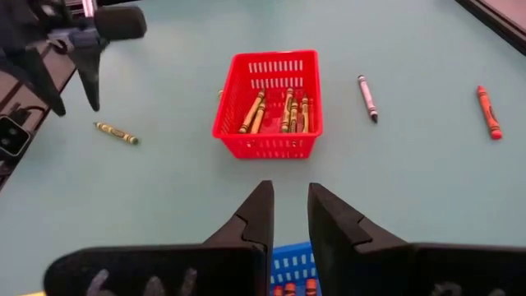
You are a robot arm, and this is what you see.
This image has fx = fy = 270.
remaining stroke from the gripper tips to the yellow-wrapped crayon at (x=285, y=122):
23.5 centimetres
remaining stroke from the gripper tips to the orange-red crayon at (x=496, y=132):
19.1 centimetres
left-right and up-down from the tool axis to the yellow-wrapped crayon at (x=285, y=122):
right 1.4 centimetres / down 3.0 centimetres
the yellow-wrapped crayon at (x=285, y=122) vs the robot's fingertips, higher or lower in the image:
higher
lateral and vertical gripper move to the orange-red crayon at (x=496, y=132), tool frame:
right 24.9 centimetres / down 3.1 centimetres
